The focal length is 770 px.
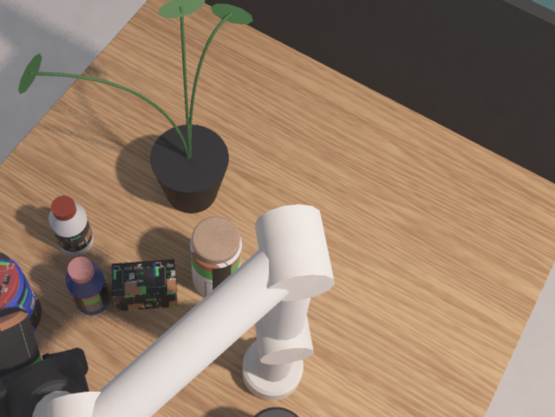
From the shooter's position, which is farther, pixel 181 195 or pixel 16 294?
pixel 181 195

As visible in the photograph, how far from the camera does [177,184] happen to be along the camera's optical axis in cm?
101.7

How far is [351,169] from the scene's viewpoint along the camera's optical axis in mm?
1156

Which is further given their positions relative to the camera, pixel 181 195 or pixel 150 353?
pixel 181 195

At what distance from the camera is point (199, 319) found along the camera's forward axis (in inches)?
24.97

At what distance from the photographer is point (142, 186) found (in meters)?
1.119

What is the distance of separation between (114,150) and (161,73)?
6.11 inches

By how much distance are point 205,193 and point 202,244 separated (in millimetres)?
117

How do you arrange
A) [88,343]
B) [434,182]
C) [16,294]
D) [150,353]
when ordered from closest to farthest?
[150,353] < [16,294] < [88,343] < [434,182]

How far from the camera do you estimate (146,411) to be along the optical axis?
2.065 feet

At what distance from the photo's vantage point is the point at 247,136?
3.834 feet

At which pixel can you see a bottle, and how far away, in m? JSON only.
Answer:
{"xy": [88, 286], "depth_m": 0.953}

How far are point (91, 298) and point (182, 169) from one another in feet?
0.669

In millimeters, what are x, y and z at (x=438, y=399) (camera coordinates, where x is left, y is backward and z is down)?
(-210, -1010, 248)

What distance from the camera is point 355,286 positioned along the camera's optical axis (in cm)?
107.3

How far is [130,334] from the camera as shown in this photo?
40.13 inches

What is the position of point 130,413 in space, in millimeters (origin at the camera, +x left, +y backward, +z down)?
(119, -624, 166)

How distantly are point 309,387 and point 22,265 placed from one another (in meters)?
0.421
